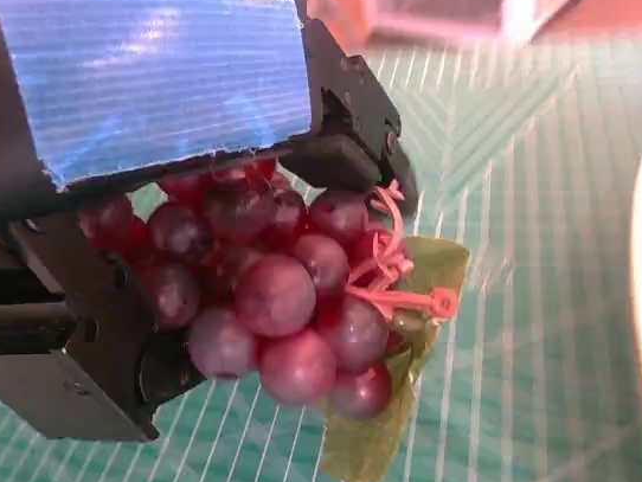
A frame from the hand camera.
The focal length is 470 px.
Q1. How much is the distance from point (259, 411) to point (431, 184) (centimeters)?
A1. 13.5 cm

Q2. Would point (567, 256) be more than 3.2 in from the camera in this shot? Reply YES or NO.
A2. YES

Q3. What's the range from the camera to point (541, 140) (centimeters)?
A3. That's 23.9 cm.

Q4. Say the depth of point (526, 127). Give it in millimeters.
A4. Close to 248 mm.

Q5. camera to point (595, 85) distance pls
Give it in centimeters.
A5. It's about 25.9 cm away.

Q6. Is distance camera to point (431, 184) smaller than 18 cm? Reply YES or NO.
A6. NO

